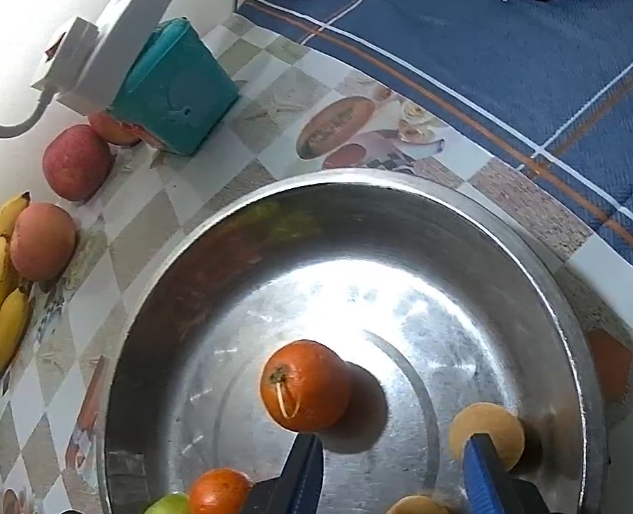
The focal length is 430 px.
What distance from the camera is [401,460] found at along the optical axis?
15.1 cm

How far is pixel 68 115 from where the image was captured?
40.1 cm

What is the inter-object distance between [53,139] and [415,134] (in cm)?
40.3

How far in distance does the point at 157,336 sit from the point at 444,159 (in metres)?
0.174

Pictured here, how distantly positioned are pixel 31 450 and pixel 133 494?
0.192 metres

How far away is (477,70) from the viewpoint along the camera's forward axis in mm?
222

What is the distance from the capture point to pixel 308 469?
94 mm

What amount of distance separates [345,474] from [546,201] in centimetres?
14.5

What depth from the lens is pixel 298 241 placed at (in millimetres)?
208

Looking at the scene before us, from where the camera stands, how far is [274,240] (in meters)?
0.210

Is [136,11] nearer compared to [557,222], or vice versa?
[557,222]

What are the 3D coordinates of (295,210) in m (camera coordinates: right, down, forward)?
(-0.010, -0.022, 0.200)

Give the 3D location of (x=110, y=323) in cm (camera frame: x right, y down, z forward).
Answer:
(-14.8, 4.0, 28.0)

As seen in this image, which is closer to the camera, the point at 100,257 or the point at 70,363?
the point at 70,363

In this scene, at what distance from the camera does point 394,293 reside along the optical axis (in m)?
0.182

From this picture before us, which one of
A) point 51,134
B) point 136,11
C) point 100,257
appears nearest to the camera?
point 136,11

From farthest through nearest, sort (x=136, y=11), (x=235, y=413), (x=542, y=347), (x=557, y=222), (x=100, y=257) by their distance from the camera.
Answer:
1. (x=100, y=257)
2. (x=136, y=11)
3. (x=235, y=413)
4. (x=557, y=222)
5. (x=542, y=347)

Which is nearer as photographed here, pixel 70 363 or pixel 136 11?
pixel 136 11

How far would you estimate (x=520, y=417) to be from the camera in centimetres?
13.3

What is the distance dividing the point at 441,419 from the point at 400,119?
159 millimetres

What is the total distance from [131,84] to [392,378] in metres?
0.244

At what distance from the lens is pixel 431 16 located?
0.267 m

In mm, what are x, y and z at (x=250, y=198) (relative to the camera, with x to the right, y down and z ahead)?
(-33, -29, 206)
